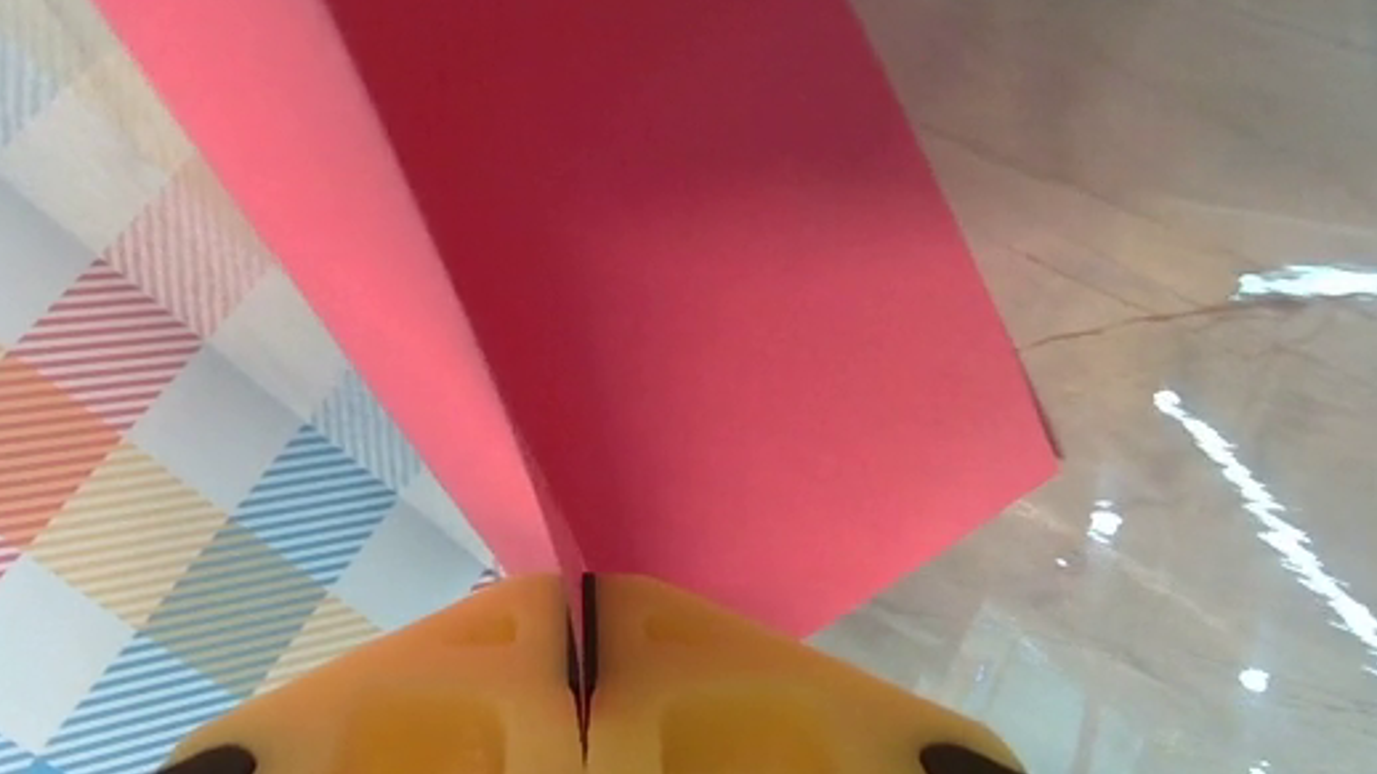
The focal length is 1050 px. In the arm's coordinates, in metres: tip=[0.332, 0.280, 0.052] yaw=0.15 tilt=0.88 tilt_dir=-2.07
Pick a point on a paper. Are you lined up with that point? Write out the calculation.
Paper: pixel (660, 198)
Where the gripper would land if it went straight down: (708, 443)
Gap right in the image: about -0.014 m
Gap up in the image: about 0.023 m
Image right, in the arm's axes = (cos(yaw), sin(yaw)) = (cos(0.15), sin(0.15)) = (0.989, 0.149)
Image up, in the arm's axes = (-sin(yaw), cos(yaw)) = (-0.149, 0.989)
Move = gap right * image right + gap up * image up = -0.014 * (0.989, 0.149) + 0.023 * (-0.149, 0.989) = (-0.017, 0.021) m
Target = tip + move = (0.332, 0.280) + (-0.017, 0.021) = (0.315, 0.301) m
Distance to move = sqrt((-0.017)^2 + 0.021^2) = 0.027 m
Lined up (within 0.02 m)? 0.027 >= 0.02, so no
